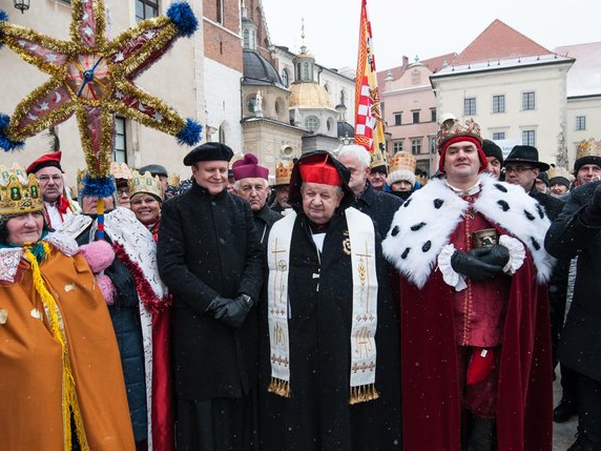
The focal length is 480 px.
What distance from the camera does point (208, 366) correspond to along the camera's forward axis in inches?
125

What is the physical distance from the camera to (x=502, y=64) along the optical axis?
1596 inches

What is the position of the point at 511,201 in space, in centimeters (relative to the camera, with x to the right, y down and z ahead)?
(140, -16, 316)

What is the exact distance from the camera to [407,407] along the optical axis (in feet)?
10.6

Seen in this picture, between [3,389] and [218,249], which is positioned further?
[218,249]

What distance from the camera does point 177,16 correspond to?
2918 millimetres

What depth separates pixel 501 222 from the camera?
121 inches

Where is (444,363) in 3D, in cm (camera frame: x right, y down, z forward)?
(93, 89, 308)

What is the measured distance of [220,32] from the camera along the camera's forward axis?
28.3 m

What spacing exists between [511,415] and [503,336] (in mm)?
484

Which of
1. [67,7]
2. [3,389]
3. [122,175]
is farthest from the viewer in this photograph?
[67,7]

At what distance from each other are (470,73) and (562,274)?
136ft

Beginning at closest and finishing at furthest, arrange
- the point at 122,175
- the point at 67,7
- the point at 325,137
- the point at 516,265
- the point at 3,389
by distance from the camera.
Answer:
the point at 3,389 < the point at 516,265 < the point at 122,175 < the point at 67,7 < the point at 325,137

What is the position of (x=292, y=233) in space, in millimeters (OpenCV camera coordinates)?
(-50, 57, 3248)

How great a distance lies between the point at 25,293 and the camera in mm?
2554

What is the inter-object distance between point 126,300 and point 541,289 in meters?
2.71

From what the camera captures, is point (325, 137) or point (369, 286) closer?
point (369, 286)

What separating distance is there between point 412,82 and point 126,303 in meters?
59.9

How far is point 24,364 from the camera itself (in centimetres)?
242

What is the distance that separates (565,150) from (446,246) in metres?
43.1

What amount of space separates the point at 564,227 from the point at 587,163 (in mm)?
3394

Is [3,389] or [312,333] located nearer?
[3,389]

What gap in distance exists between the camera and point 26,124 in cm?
290
